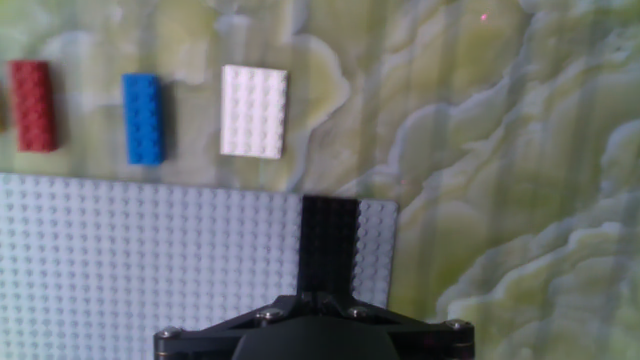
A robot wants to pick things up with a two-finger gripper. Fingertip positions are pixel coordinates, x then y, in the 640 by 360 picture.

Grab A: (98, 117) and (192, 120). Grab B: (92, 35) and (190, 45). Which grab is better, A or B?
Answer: A

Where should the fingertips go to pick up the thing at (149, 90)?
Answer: [[107, 118], [183, 120]]

